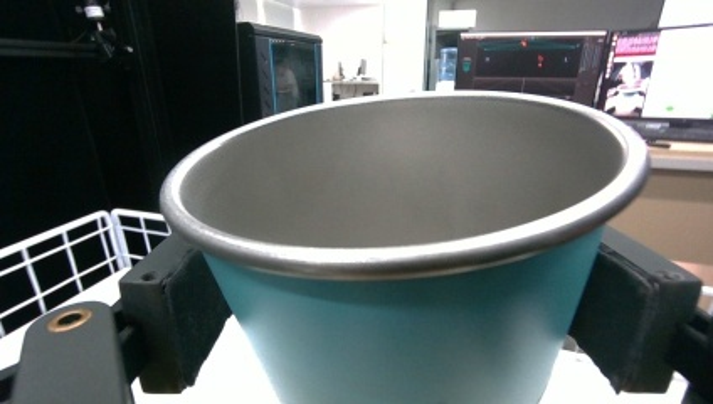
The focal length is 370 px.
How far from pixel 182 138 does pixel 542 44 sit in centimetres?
155.9

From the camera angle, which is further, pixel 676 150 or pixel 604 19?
pixel 604 19

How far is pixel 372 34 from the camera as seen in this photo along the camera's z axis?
426.3 cm

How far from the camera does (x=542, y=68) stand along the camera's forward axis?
5.393ft

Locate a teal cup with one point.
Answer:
(404, 320)

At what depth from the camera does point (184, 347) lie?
7.4 centimetres

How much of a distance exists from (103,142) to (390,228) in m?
1.350

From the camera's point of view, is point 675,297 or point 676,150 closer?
point 675,297

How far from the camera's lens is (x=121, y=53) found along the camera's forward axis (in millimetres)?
1107

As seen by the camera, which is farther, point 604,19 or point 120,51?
point 604,19

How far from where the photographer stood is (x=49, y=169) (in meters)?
1.043

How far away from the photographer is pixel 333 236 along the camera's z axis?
13.6 cm

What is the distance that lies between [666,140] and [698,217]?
30.5 centimetres

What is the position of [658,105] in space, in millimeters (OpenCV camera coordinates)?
(1276, -407, 1530)

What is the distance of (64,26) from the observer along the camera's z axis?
42.00 inches

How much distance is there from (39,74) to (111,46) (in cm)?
20.3

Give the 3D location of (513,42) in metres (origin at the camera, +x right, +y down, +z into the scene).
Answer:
(0.709, -0.712, 1.632)

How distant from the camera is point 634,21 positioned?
10.229 feet
